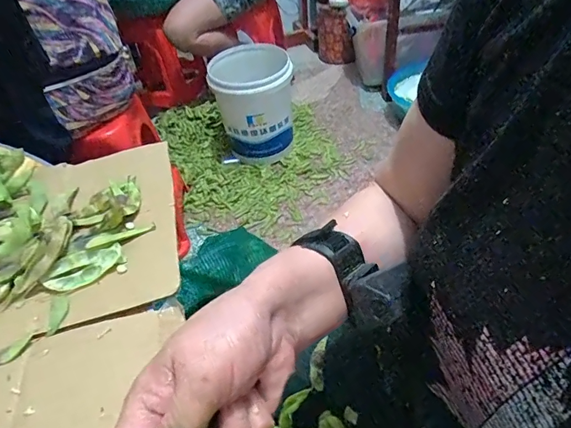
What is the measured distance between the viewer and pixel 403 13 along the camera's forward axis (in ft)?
5.49

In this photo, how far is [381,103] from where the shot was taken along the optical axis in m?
1.84

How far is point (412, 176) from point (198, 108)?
1495mm

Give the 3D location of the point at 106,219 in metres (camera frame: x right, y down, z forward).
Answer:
(-0.165, 0.005, 0.383)

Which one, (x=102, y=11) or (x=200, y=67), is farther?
(x=200, y=67)

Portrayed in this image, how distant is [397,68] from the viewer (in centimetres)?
173.9

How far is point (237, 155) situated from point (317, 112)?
510 mm

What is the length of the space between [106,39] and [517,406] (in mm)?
1084

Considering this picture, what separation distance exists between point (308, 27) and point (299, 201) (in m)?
1.36

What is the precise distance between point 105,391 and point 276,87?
126.9 cm

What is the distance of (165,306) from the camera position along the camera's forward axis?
332 millimetres

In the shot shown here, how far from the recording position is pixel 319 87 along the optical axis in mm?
2015

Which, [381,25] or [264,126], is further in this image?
[381,25]

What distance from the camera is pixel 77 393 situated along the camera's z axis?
0.940 feet

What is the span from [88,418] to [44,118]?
827 millimetres

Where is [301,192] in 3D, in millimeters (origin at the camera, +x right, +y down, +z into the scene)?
(58, -78, 1488)

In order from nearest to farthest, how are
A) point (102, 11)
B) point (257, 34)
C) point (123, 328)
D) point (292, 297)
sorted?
point (292, 297) → point (123, 328) → point (102, 11) → point (257, 34)

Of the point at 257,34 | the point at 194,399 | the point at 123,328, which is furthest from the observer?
the point at 257,34

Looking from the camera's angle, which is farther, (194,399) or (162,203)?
(162,203)

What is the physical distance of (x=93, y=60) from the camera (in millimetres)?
972

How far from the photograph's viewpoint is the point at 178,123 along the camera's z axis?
5.636 ft

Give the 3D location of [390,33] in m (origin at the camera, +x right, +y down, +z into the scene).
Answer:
(0.429, -0.736, 1.704)

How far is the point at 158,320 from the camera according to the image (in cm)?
32.4
